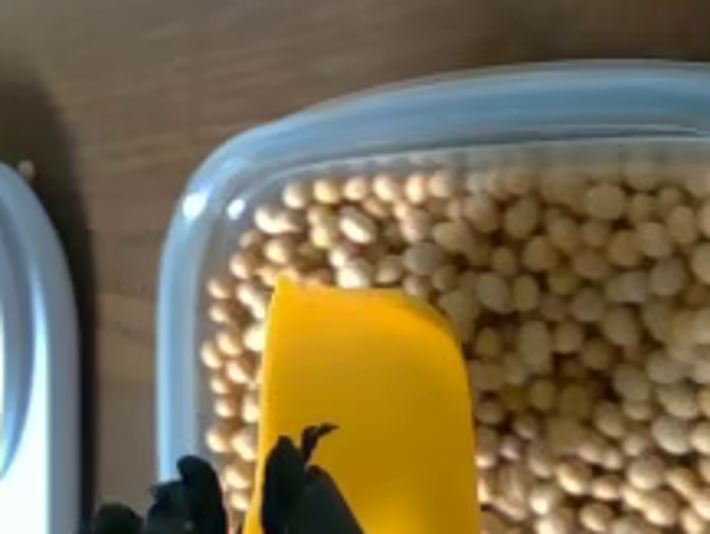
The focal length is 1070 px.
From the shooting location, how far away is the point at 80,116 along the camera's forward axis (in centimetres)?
40.4

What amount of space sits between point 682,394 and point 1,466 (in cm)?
27.8

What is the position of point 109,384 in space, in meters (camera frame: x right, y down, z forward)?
(-0.092, 0.044, 0.392)

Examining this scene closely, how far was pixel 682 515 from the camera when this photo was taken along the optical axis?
20.0 cm

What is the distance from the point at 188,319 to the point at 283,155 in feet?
0.15

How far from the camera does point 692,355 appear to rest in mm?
193

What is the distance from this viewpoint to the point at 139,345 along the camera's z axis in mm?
379

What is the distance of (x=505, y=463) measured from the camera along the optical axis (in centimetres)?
21.6

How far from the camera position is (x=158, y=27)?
36.5 cm

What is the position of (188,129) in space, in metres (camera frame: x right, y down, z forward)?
(-0.057, -0.047, 0.356)

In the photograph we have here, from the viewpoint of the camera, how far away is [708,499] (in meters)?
0.20

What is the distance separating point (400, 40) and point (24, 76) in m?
0.21

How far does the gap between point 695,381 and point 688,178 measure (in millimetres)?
36

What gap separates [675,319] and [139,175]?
23.1cm

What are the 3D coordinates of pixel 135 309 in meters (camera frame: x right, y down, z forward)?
(-0.080, 0.015, 0.379)

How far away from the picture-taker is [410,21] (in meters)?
0.28

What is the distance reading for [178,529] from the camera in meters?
0.09

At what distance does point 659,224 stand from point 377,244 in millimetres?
58
